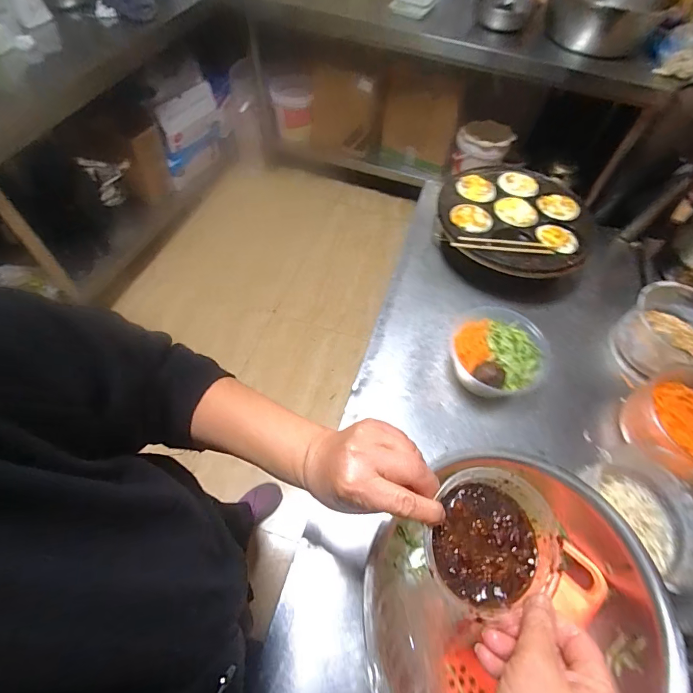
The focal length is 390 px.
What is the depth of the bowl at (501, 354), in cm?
68.2
